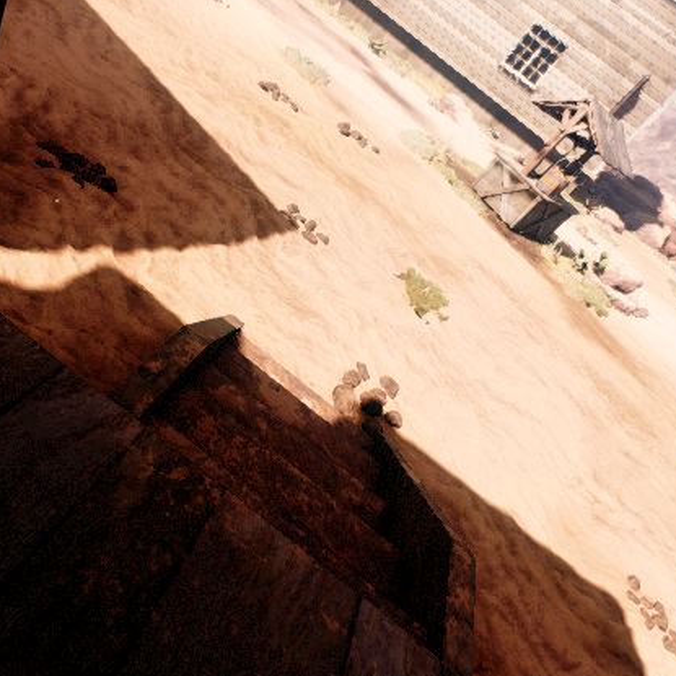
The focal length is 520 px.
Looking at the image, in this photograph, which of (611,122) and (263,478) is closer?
(263,478)

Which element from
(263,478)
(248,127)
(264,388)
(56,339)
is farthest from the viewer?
(248,127)

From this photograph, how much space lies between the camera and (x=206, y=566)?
3.81 feet

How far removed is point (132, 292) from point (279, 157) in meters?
3.25

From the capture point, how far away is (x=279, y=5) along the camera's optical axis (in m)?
12.3

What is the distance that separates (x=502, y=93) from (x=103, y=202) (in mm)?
17597

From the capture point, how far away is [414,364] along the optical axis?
4243mm

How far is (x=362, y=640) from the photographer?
1.29 m

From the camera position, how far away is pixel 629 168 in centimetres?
975

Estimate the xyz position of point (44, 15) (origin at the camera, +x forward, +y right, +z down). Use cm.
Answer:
(444, -278, -306)

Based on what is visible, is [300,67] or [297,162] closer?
[297,162]

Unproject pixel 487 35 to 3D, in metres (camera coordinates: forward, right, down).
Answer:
(17.05, 4.87, -10.04)

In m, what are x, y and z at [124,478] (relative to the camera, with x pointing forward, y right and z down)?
(1.17, -0.49, 0.32)

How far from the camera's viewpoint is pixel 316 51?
10803mm

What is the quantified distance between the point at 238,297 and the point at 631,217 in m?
23.1

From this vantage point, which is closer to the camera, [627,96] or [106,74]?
[106,74]

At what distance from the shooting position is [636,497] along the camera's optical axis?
5090mm

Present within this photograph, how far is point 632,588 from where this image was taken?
4023 millimetres

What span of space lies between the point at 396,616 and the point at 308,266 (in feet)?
10.0

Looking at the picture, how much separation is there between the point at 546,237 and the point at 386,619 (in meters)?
10.5

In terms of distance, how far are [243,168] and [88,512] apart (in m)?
4.22

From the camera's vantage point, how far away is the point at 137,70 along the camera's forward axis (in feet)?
16.0

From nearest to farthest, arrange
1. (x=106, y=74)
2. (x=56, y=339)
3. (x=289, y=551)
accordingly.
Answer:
(x=289, y=551)
(x=56, y=339)
(x=106, y=74)
